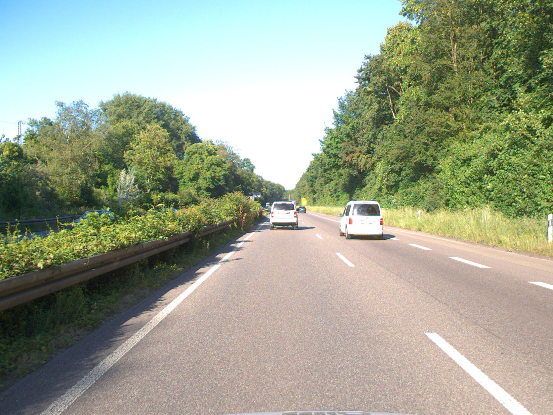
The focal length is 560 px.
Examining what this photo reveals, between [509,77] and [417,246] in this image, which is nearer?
[417,246]

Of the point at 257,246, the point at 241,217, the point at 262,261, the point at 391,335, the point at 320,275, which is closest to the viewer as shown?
the point at 391,335

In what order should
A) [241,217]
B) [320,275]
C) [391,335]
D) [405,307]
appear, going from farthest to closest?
[241,217] > [320,275] > [405,307] > [391,335]

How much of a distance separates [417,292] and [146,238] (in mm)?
5178

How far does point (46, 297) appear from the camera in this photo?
7289 mm

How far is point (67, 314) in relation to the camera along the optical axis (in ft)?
23.0

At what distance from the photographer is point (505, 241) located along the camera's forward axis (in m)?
21.2

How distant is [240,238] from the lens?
82.4ft

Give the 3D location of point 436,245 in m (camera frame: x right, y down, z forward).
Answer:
(6.49, 1.44, 22.39)

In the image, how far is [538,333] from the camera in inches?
268

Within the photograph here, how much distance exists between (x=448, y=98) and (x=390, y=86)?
19812mm

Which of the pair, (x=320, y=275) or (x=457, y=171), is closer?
(x=320, y=275)

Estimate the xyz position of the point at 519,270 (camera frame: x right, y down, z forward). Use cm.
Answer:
(607, 150, 1371)

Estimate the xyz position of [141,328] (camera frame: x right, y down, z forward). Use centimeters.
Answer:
(-168, 143, 701)

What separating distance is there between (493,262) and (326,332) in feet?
34.6

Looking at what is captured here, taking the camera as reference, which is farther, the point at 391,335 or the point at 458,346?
the point at 391,335

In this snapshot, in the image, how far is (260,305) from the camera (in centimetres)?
855

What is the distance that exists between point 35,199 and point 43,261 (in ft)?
148

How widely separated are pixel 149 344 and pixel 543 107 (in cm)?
2612

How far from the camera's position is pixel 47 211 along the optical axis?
48189 mm

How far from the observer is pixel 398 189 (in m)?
55.4

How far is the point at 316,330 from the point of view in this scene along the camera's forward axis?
274 inches

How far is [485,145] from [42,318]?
31158 mm
